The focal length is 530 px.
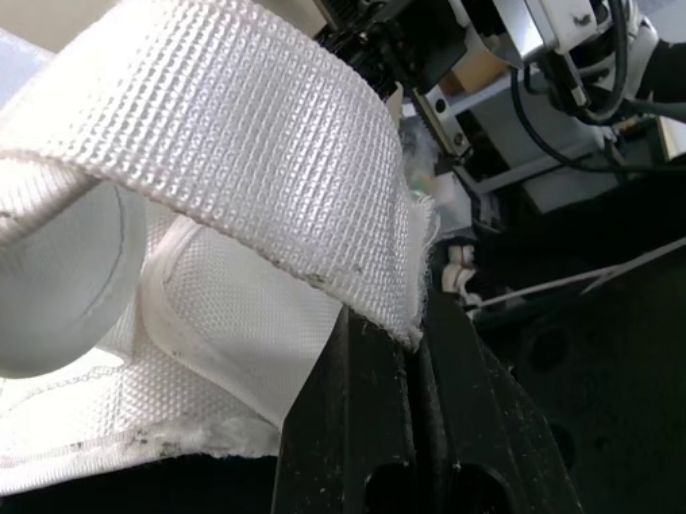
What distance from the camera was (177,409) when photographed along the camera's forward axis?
0.348 feet

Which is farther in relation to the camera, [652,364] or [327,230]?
[652,364]

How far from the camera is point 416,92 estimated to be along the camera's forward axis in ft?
0.727

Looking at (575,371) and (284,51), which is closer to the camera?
(284,51)

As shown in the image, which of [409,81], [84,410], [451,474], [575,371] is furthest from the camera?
[575,371]

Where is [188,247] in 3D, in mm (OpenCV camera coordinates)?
(-34, -2, 119)

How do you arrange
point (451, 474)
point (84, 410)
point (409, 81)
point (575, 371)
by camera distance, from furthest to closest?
point (575, 371) → point (409, 81) → point (84, 410) → point (451, 474)

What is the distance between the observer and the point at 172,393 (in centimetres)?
10.7

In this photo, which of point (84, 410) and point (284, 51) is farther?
point (84, 410)

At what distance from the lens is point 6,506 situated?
0.116 metres

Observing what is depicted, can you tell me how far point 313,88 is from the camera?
6.7 cm

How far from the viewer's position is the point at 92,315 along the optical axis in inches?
3.78

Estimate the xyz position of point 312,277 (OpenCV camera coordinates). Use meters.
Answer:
(-0.004, 0.002, 0.062)

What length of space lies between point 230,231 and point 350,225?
1.5 centimetres

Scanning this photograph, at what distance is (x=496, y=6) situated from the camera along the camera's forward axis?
0.587 ft

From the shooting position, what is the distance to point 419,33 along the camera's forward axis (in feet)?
0.675

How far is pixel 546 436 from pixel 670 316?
0.273 metres

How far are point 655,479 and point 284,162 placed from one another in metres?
0.286

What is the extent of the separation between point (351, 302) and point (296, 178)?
16 millimetres

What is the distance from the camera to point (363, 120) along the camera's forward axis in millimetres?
71

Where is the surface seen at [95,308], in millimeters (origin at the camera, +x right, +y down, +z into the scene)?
(-45, 9, 97)

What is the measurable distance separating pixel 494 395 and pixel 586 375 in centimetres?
28.2

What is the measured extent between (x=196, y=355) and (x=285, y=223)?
5.8 centimetres
